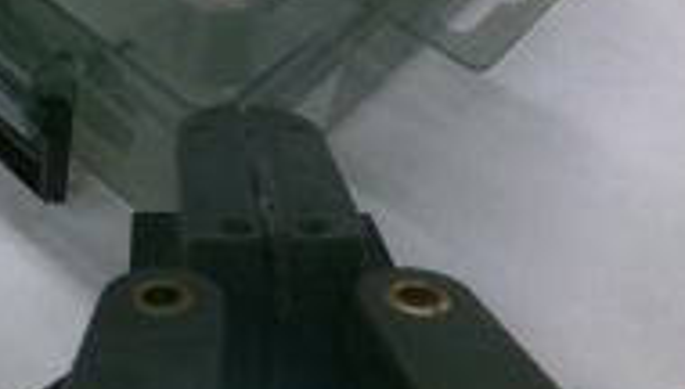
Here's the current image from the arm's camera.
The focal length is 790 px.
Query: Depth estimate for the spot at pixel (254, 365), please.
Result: 73 mm
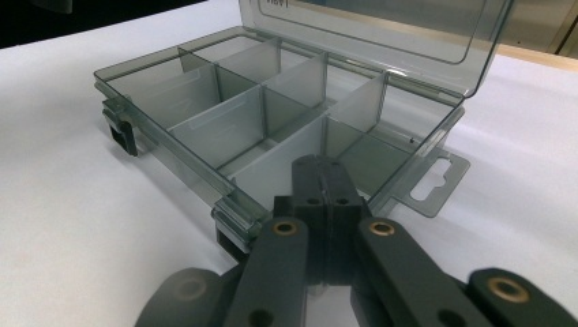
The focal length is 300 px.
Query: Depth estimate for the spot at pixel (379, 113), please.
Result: 204 mm
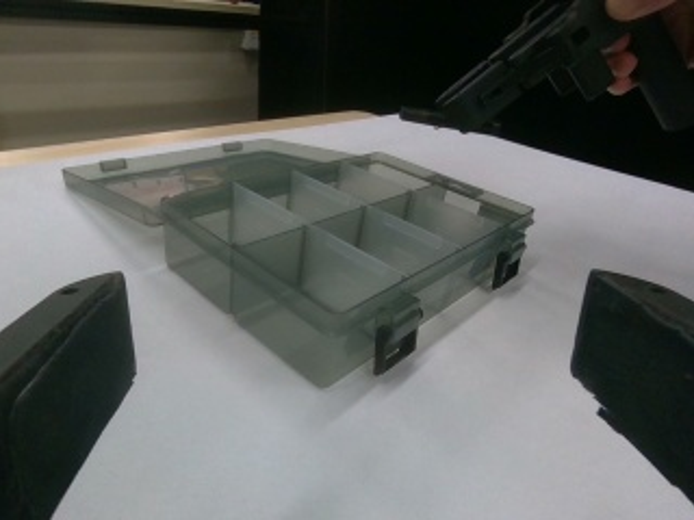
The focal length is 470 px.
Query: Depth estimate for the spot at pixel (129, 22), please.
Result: 1382 mm
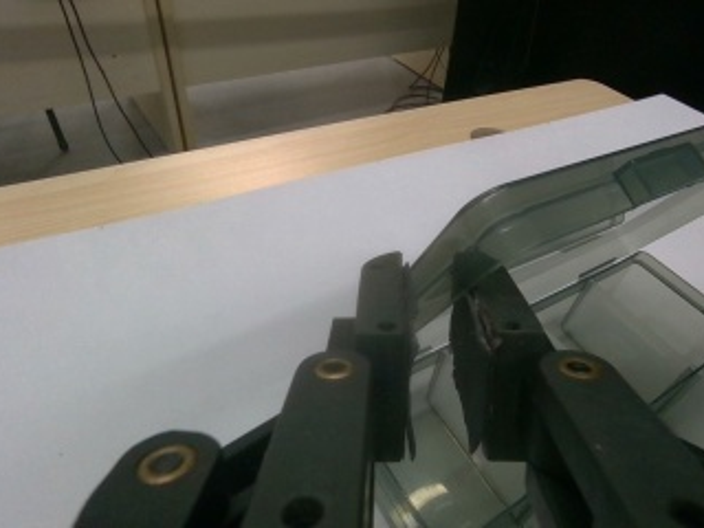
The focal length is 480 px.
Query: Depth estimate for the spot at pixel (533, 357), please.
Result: 74 mm
